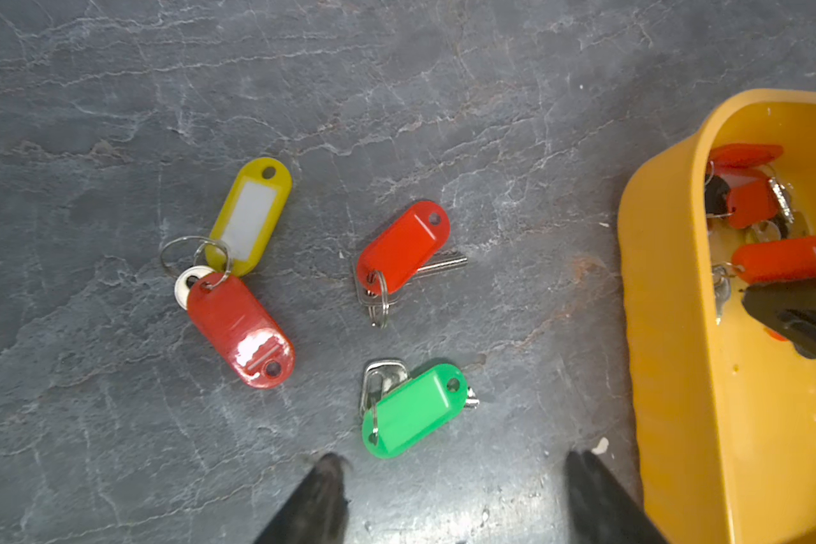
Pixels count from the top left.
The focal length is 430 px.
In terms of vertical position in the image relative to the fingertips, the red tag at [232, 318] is further up.
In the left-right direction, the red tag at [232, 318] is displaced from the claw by 0.09 m to the left.
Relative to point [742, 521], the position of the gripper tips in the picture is higher.
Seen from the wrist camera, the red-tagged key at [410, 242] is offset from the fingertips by 0.02 m to the left.
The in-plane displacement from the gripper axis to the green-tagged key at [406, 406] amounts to 0.02 m to the left and 0.06 m down.
